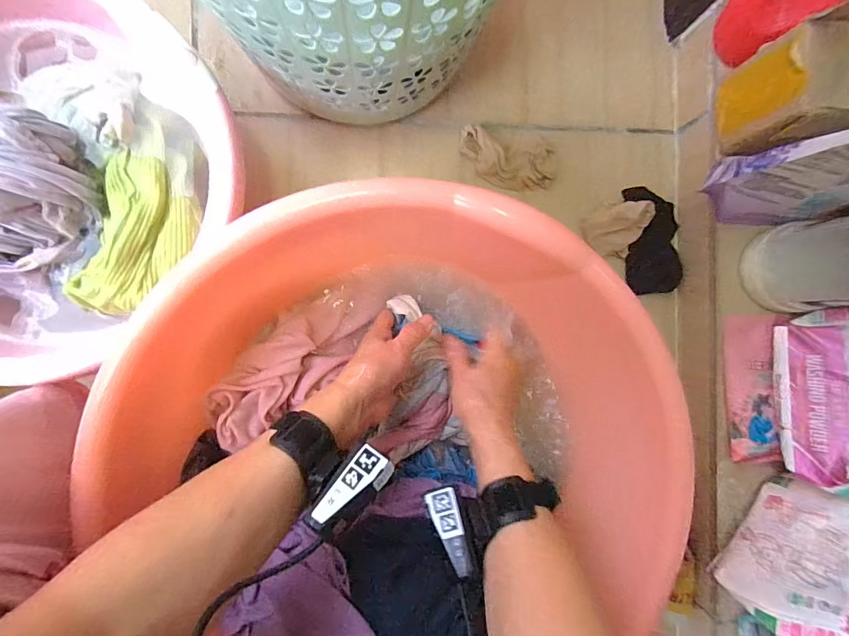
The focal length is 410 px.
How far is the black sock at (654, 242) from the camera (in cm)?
52.7
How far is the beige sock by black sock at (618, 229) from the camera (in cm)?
51.5
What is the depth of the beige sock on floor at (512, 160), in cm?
51.2
